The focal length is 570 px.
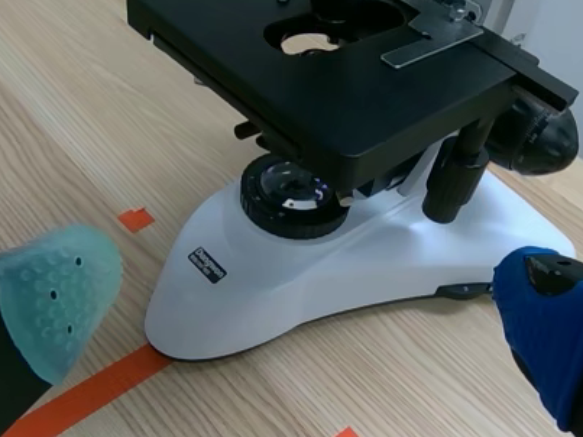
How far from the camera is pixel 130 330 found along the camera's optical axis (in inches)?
13.48

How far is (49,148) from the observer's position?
1.460 ft

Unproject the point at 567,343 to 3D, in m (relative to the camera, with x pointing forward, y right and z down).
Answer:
(0.094, 0.048, 0.022)

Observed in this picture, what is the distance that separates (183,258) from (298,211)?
2.71 inches

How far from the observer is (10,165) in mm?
427

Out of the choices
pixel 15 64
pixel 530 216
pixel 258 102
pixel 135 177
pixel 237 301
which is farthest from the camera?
pixel 15 64

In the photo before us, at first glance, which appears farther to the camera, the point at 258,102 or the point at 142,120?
the point at 142,120

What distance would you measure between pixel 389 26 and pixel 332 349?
0.190 m

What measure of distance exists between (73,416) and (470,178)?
9.67 inches

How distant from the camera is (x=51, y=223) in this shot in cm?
39.4

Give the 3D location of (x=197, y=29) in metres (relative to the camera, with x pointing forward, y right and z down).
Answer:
(0.239, -0.038, -0.076)

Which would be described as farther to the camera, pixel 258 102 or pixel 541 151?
pixel 541 151

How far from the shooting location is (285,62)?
22.9 centimetres

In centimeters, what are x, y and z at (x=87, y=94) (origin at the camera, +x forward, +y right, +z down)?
(49.8, -16.9, -10.3)

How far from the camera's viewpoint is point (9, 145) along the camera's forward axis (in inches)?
17.39

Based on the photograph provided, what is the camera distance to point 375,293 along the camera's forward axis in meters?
0.344

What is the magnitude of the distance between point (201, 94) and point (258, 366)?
0.276m

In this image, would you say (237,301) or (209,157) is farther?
(209,157)

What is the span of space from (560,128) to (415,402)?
181 millimetres

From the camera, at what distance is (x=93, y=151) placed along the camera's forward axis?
449 mm

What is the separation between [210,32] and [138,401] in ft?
0.645

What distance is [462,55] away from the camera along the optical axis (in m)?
0.247

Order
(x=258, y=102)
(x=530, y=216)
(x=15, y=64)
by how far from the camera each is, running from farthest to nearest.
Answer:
(x=15, y=64) > (x=530, y=216) > (x=258, y=102)
